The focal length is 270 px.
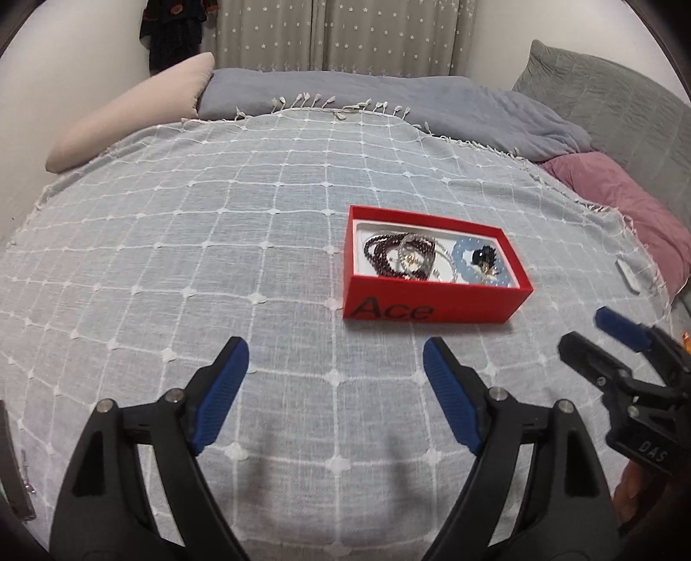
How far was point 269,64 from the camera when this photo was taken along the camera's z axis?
1.59 meters

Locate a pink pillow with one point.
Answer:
(626,199)

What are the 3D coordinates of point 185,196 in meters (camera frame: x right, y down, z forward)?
(-0.227, -0.116, 0.350)

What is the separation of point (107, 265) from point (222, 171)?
0.799 ft

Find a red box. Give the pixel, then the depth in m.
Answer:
(432, 304), 0.214 m

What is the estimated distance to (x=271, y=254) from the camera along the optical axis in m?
0.28

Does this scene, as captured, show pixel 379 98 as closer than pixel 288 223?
No

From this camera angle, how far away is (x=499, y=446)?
0.156 feet

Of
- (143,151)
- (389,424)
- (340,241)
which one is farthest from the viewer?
(143,151)

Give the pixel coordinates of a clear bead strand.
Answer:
(414, 250)

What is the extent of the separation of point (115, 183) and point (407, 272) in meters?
0.56

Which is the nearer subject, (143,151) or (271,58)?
(143,151)

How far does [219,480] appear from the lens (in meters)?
0.13

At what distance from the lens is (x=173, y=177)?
391 millimetres

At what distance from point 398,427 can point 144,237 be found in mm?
362

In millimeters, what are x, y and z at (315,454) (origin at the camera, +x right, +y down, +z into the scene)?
(-13, 127, 154)

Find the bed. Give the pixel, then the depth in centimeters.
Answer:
(216,259), 27.0 centimeters

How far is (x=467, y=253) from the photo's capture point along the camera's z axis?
24.9 cm

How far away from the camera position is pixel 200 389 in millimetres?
76

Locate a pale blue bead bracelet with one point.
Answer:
(464, 255)

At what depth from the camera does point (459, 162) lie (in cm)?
50.6

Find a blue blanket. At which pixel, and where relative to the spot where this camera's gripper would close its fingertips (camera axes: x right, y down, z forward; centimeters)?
(388,99), offset (15.6, -52.9, 50.5)

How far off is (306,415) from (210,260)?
0.19 m
